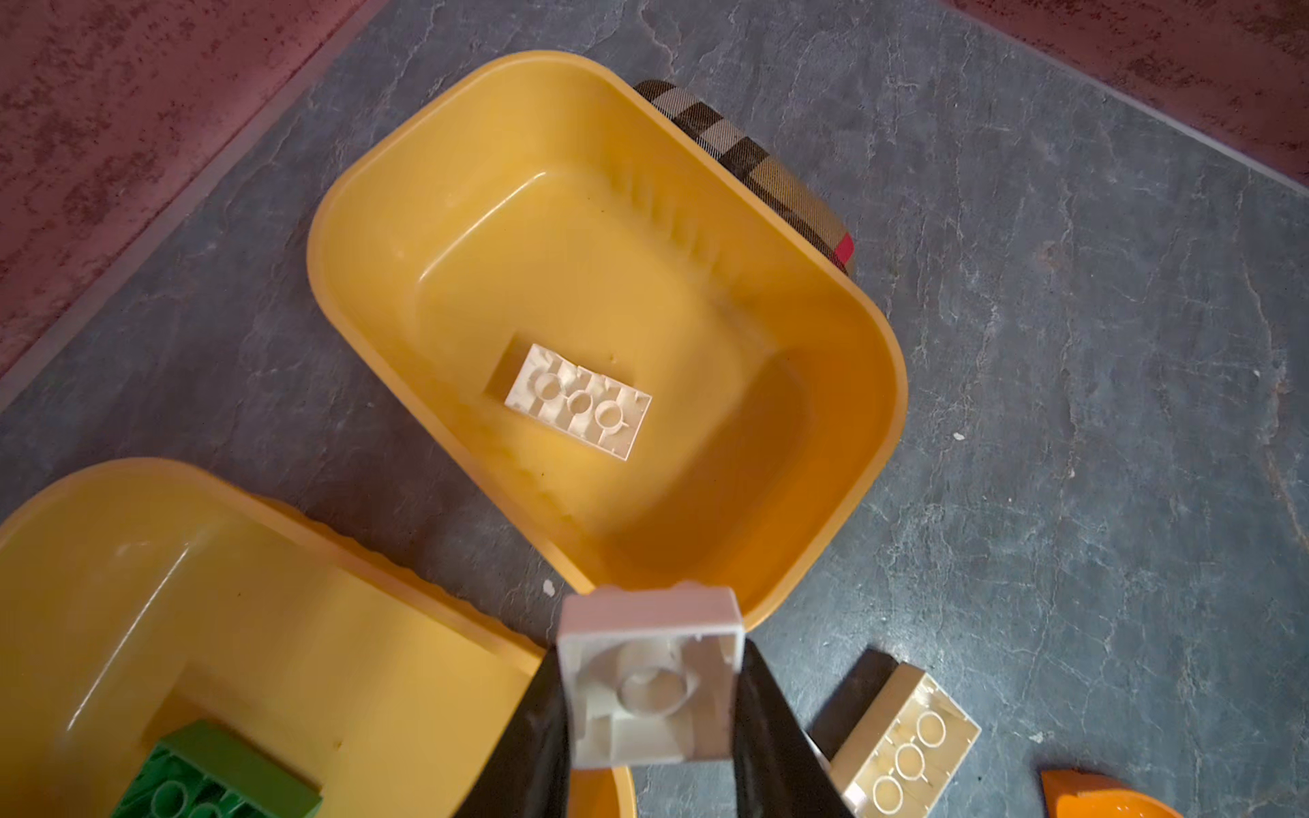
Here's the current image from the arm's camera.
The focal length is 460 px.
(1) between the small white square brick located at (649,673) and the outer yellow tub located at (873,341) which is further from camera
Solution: the outer yellow tub
